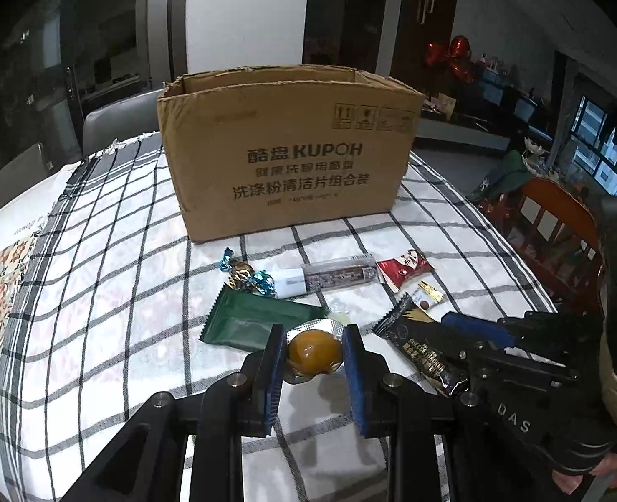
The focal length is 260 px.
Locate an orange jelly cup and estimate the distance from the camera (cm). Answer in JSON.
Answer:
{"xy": [315, 351], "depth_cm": 11.3}

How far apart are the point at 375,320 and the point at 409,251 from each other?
97mm

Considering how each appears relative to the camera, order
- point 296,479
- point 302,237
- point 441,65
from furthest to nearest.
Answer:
point 441,65 → point 302,237 → point 296,479

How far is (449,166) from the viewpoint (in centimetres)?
213.2

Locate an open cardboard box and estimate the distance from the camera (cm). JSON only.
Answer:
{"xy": [288, 159], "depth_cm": 21.2}

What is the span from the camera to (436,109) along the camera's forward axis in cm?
199.1

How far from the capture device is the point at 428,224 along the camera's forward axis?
0.978 ft

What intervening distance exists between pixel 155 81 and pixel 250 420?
5.448 ft

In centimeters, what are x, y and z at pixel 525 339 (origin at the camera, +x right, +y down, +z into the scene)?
(14.8, 5.7, 12.0)

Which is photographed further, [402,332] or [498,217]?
[498,217]

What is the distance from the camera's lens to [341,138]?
21.1 centimetres

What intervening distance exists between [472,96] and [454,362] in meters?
3.298

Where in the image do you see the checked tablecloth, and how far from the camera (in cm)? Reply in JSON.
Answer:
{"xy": [109, 301], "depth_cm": 19.6}

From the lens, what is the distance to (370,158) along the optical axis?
23.4 centimetres

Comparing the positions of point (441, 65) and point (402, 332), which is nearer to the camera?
point (402, 332)

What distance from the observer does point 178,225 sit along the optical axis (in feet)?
0.895

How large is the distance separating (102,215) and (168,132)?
0.236 m

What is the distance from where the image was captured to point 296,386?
163 mm

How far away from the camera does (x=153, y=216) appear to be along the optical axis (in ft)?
0.930

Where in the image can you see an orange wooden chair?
(555, 226)

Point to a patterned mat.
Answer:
(4, 284)

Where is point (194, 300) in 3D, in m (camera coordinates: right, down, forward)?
(-0.100, 0.042, 0.207)
